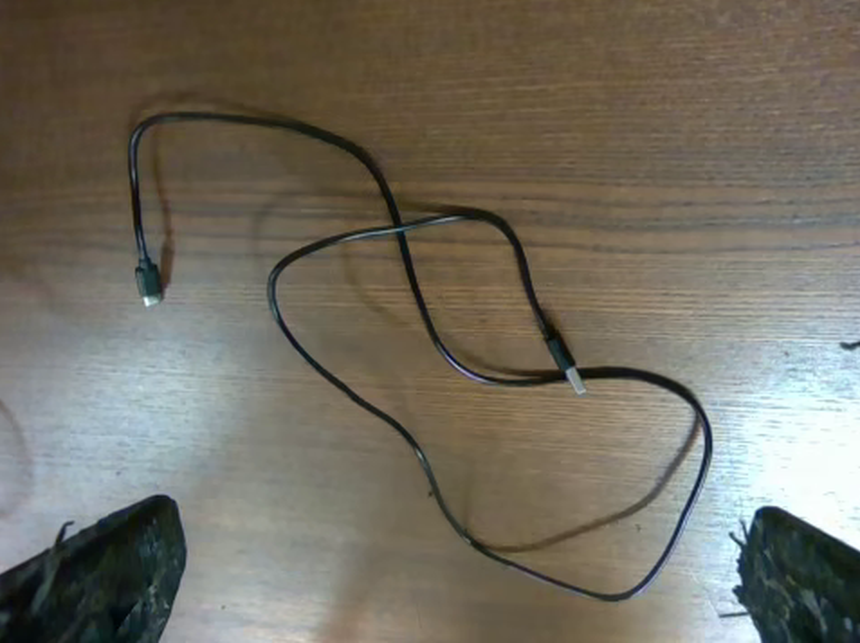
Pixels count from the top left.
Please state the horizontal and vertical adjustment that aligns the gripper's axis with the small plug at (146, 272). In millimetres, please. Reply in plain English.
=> The gripper should go 168 mm left and 33 mm down.
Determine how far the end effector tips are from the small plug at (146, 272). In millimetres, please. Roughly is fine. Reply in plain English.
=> It measures 272 mm.
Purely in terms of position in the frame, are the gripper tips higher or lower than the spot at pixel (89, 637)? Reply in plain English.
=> The gripper tips are higher in the frame.
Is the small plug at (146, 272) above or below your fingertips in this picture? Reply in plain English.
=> The small plug at (146, 272) appears above the fingertips in the picture.
